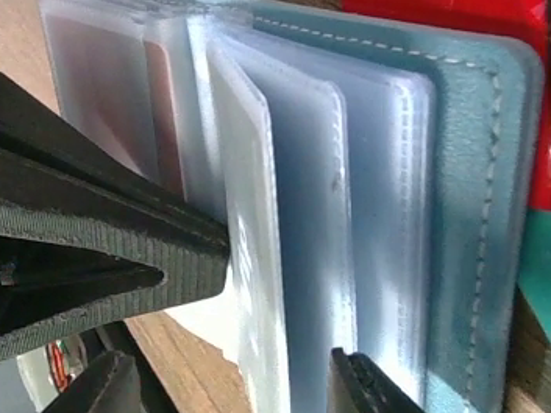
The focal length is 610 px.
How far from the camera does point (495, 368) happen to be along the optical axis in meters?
0.092

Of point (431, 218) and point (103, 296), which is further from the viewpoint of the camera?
point (103, 296)

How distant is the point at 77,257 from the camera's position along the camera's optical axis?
156 millimetres

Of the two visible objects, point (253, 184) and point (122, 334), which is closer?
point (253, 184)

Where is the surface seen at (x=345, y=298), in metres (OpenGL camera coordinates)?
(0.011, -0.015, -0.102)

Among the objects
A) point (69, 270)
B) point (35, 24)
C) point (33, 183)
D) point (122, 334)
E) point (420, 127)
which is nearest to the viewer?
point (420, 127)

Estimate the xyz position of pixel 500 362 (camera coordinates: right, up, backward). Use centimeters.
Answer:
(3.2, -2.2, -9.1)

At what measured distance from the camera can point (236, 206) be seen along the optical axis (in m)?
0.122

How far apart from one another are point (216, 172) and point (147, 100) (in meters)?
0.025

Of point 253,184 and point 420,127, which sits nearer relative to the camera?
point 420,127

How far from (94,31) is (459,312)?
10.8 cm

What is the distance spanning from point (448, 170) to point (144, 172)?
9.3 centimetres

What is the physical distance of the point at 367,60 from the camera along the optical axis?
9.1 cm

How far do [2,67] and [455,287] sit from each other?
0.350 meters

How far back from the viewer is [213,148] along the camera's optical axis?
0.133 meters

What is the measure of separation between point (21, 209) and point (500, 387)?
0.307 ft

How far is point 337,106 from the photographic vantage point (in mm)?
88

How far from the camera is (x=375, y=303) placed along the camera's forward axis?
0.100 m

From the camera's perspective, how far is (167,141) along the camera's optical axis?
14.3 cm

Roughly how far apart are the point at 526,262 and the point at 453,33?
0.032 metres

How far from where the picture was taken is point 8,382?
3.526 m

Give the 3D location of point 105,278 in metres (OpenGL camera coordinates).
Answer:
(-0.042, -0.018, -0.150)

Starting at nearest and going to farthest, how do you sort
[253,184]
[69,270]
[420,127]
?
[420,127], [253,184], [69,270]
